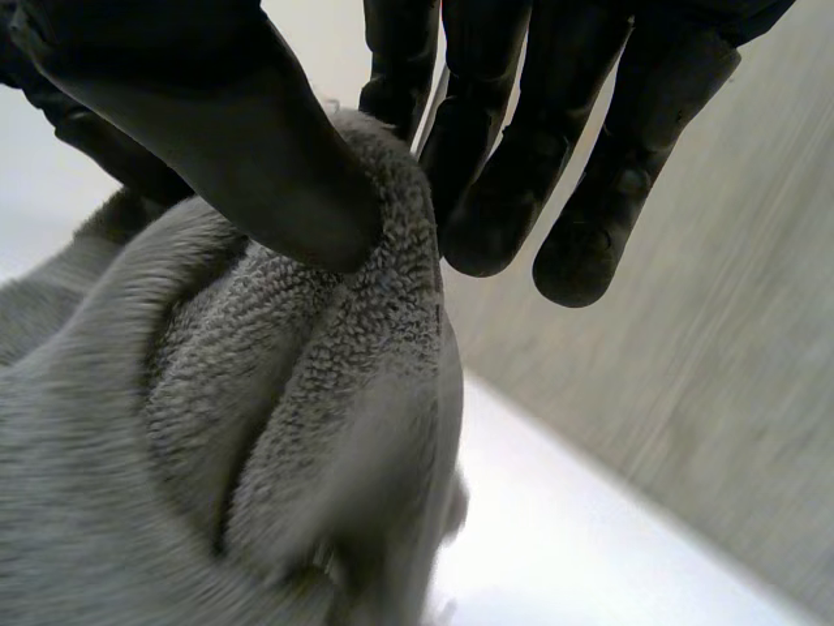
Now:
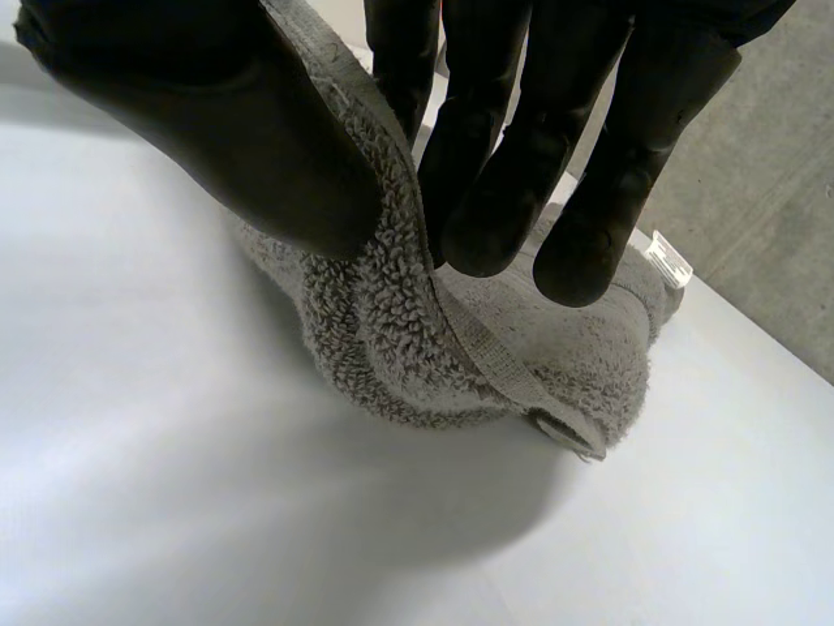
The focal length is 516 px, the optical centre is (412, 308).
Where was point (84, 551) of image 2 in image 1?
out of view
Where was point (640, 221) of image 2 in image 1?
[559, 433]
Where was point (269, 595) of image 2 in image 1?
out of view
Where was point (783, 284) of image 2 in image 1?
[691, 488]
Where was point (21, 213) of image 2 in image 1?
out of view
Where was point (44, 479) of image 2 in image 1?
out of view
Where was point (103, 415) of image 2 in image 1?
out of view
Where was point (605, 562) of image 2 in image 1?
out of view
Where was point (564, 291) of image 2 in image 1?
on the gripper
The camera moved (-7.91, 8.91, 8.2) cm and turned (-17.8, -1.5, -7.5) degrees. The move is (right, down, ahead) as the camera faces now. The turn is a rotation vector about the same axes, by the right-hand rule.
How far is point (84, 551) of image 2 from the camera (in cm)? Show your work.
In image 1: out of view, so can't triangulate
Depth by eye ≈ 13.7 cm
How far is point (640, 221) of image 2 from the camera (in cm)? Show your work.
In image 1: (559, 433)
Lens distortion: small
Without the rotation = (559, 433) rotated by (17.8, 1.5, 7.5) degrees = (562, 289)
Parallax in x = 562 − 640 = -78 px
Pixels from centre = 562 − 412 = 150 px
Depth = (focal length × move right − pixels from centre × move ahead) / parallax = (516 × (-7.91) − 150 × 8.2) / (-78) = (-4081.56 − 1230) / (-78) = -5311.56 / (-78) = 68.1 cm
